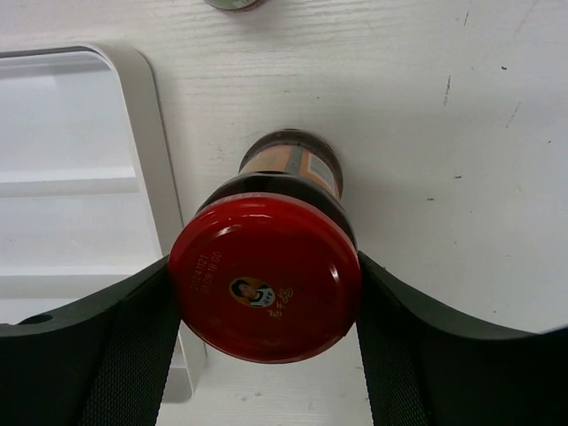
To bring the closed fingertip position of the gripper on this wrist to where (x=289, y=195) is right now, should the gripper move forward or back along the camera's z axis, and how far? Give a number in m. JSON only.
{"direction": "back", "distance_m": 0.033}

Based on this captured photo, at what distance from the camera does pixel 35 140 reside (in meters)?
0.24

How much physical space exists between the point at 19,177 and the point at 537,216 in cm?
36.4

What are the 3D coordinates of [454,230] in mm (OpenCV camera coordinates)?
(120, 8, 242)

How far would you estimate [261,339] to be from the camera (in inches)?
4.61

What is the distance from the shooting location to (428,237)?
0.25 meters

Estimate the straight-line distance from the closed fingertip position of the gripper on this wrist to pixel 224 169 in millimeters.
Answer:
109

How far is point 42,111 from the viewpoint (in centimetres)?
22.7

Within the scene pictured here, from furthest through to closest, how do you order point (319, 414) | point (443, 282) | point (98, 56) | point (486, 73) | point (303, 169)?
point (319, 414) → point (443, 282) → point (486, 73) → point (98, 56) → point (303, 169)

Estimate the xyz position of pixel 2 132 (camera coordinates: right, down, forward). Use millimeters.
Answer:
(-193, -59, 235)

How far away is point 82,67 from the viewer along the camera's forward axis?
0.21 m

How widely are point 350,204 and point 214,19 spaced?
0.14 m

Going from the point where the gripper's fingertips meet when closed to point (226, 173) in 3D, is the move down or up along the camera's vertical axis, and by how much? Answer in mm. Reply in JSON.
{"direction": "up", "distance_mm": 48}

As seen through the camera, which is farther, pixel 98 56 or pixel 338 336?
pixel 98 56

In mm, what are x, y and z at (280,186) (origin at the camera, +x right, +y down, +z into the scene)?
(-1, -11, 119)

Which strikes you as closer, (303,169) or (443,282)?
(303,169)

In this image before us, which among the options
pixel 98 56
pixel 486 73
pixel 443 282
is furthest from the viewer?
pixel 443 282

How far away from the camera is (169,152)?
23.8 cm

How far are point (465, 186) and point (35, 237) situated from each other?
1.049ft

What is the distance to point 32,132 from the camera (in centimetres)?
23.3

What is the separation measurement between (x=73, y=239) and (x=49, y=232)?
1.9cm

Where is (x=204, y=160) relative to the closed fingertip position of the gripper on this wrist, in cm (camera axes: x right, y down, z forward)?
(-4.8, -5.6, 8.9)

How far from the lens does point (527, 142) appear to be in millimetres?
215

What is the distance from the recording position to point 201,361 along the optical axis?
111 mm

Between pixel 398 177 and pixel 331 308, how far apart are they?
15.6 centimetres

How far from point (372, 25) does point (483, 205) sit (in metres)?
0.14

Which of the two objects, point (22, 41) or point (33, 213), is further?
point (33, 213)
